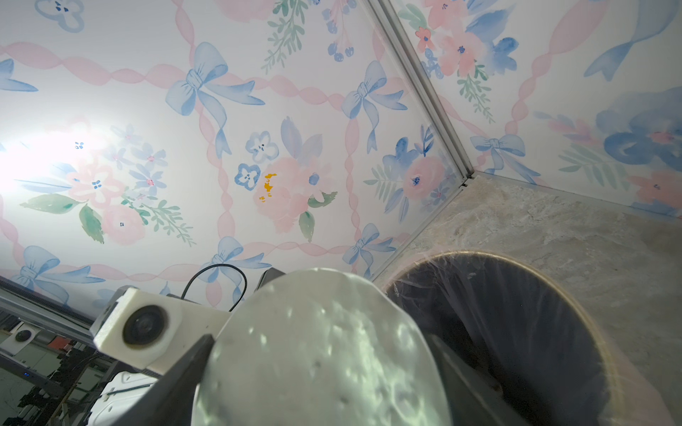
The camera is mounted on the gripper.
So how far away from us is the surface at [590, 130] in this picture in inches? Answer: 15.9
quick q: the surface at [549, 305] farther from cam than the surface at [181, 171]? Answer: nope
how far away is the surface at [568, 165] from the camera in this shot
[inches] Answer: 18.9
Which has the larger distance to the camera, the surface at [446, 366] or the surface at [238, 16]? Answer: surface at [238, 16]
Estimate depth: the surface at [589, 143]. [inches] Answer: 16.5
